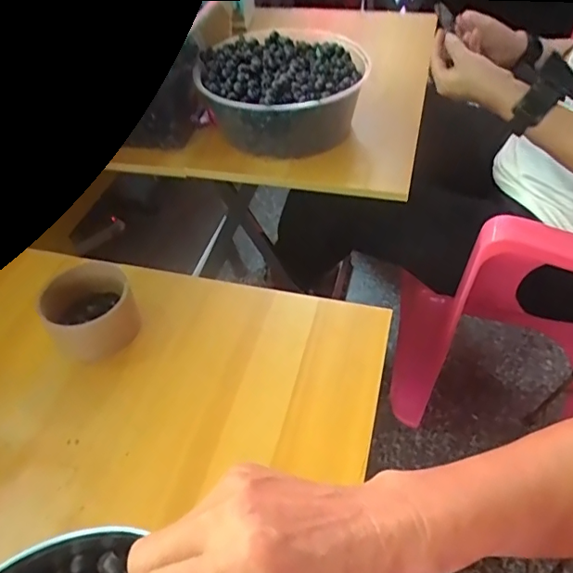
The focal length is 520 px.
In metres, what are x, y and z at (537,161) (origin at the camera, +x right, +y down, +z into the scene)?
(0.347, -0.173, 0.719)

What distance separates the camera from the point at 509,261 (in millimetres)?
661

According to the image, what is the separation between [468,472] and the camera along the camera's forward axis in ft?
0.905

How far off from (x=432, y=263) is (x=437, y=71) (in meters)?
0.279

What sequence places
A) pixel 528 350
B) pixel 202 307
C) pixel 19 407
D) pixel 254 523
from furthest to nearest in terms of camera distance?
1. pixel 528 350
2. pixel 202 307
3. pixel 19 407
4. pixel 254 523

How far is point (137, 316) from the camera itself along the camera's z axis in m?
0.504

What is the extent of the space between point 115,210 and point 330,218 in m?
0.785

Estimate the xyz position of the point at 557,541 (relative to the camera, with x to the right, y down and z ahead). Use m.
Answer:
(0.150, 0.141, 0.287)

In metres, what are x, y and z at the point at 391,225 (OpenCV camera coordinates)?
(0.160, -0.092, 0.789)

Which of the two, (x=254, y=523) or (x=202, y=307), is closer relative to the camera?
(x=254, y=523)

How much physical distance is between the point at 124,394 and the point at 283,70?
470mm

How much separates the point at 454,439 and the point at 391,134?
0.571 meters

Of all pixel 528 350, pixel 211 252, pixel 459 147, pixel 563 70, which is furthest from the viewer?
pixel 211 252

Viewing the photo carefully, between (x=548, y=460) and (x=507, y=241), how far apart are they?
0.387 m

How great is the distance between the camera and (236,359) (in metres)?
0.484

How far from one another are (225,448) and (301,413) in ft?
0.235

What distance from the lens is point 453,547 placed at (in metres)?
0.243

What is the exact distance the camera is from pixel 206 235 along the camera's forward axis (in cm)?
143.1

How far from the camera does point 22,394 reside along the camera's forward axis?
1.504 feet

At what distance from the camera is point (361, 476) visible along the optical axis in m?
0.407

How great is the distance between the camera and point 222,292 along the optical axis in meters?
0.539

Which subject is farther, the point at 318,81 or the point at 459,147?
the point at 459,147

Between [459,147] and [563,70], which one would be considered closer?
[563,70]
